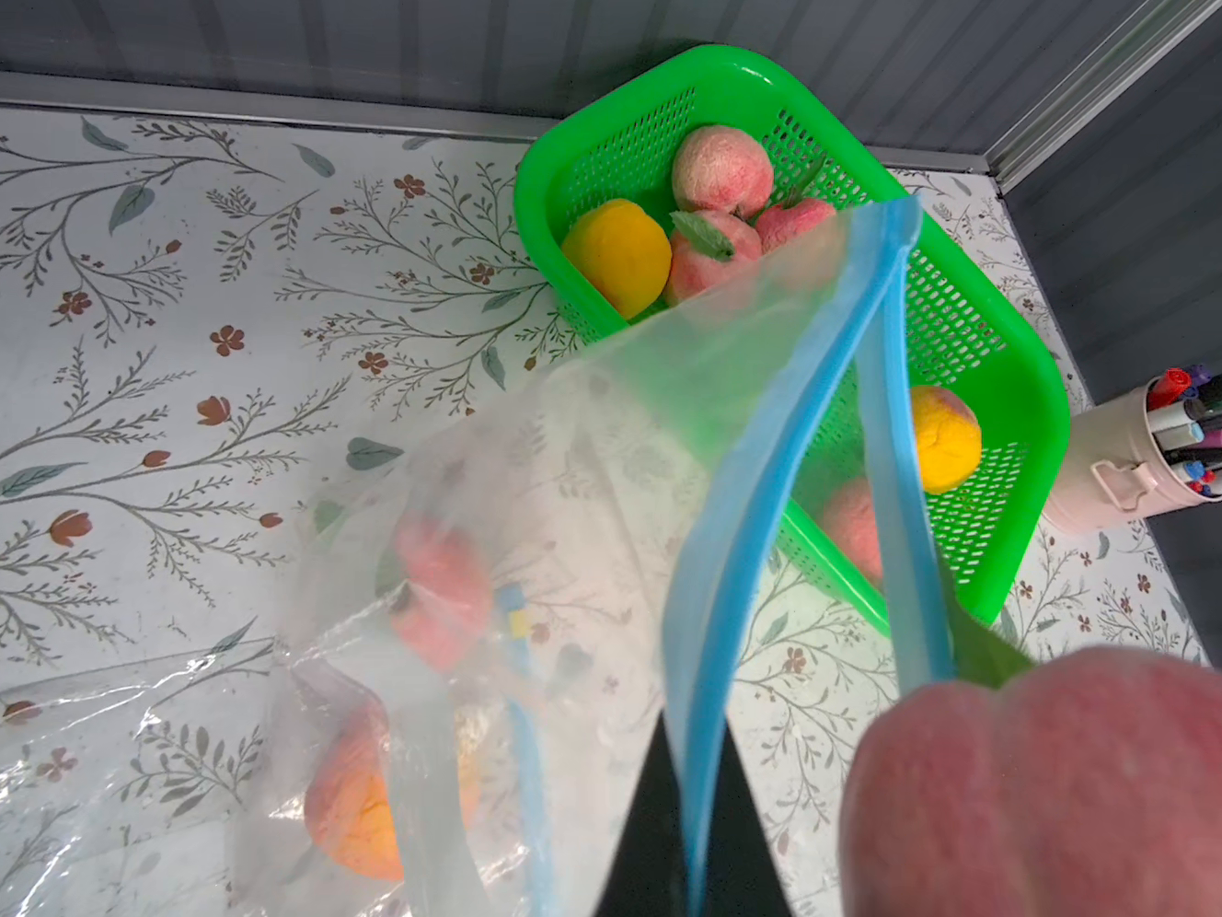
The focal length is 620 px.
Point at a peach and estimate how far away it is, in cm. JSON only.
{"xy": [720, 162], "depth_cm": 43.4}
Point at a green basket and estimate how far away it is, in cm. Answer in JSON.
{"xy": [603, 154], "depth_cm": 39.3}
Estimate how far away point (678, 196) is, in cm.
45.1
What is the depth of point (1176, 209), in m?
0.600
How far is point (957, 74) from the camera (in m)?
0.596
